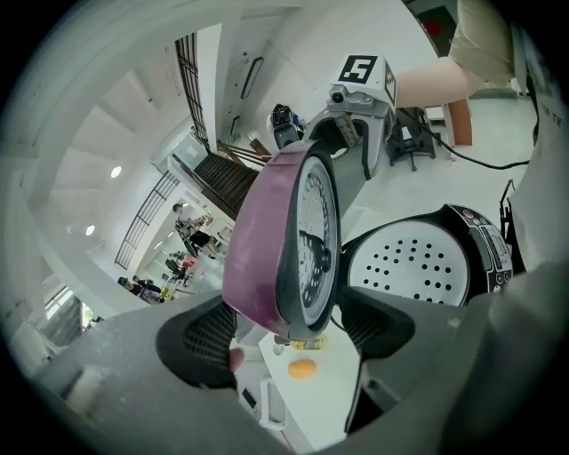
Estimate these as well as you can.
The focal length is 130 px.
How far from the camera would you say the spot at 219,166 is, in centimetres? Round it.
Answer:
~422 cm
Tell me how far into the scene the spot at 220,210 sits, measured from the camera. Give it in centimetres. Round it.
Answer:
~235 cm
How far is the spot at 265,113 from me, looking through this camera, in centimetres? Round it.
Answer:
~311 cm
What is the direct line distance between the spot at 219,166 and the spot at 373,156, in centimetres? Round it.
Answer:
~516 cm
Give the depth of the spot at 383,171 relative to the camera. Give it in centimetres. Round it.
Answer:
~157 cm
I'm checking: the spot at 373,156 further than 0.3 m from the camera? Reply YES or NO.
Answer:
NO
